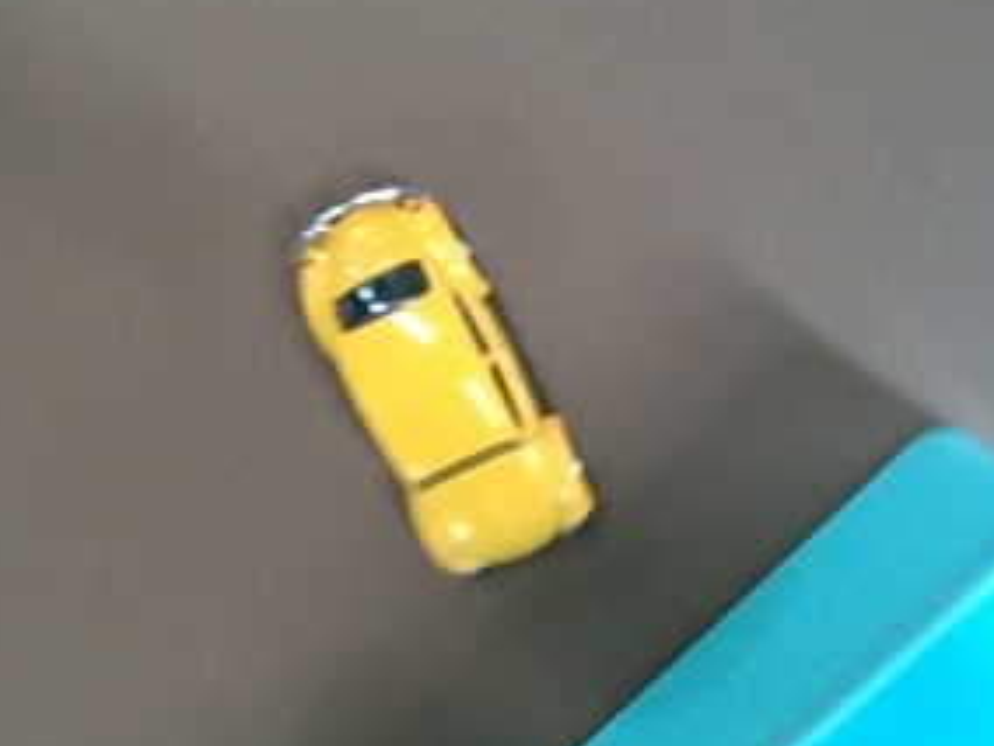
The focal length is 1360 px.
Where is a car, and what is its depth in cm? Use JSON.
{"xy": [400, 313], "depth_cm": 34.2}
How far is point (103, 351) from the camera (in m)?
0.387
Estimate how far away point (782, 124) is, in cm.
35.8
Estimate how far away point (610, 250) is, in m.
0.371
